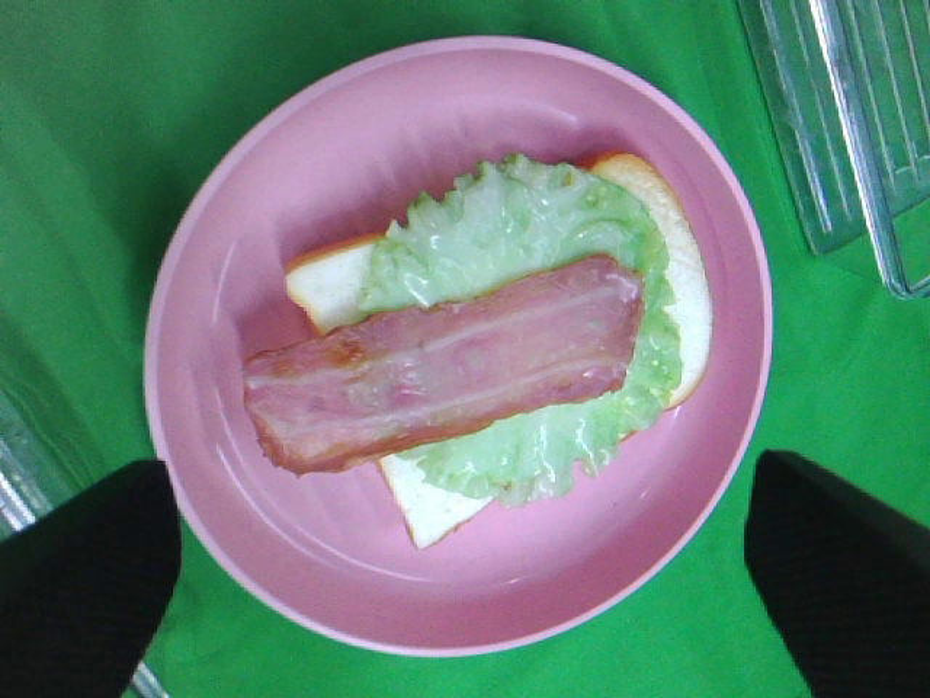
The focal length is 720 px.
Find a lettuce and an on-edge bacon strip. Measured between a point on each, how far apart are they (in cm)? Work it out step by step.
Lettuce: pixel (518, 217), depth ≈ 22.6 cm
On-edge bacon strip: pixel (395, 381), depth ≈ 22.2 cm
Difference across the image ≈ 6.4 cm
Depth difference = 22.6 − 22.2 = 0.4 cm
Distance = √(difference across the image² + depth difference²) = √(6.4² + 0.4²) = 6.4 cm
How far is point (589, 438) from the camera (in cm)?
25.5
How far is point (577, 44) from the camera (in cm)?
24.5
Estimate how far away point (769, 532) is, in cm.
11.5
